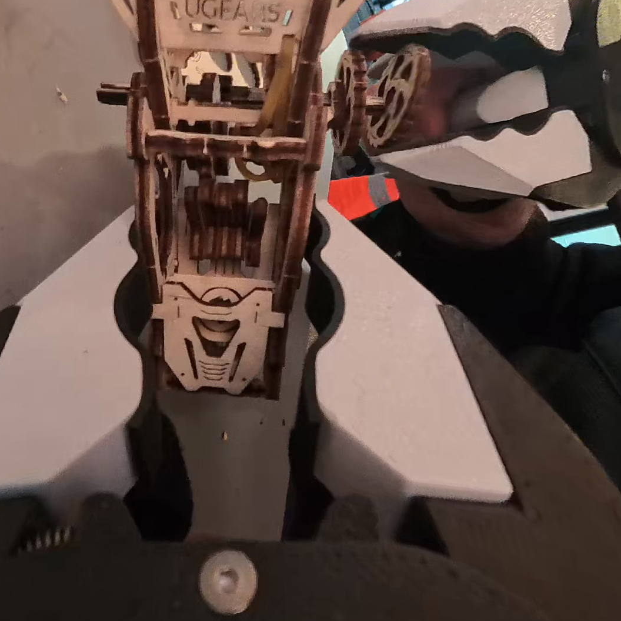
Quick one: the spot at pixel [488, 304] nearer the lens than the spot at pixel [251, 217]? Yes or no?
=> no
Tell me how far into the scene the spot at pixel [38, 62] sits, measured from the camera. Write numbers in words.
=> one hundred forty-five millimetres
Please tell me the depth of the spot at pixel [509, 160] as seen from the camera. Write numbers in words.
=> one hundred sixty-six millimetres
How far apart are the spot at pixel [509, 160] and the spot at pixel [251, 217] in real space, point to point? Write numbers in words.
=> ninety-eight millimetres
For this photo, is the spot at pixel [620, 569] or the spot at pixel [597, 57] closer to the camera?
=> the spot at pixel [620, 569]
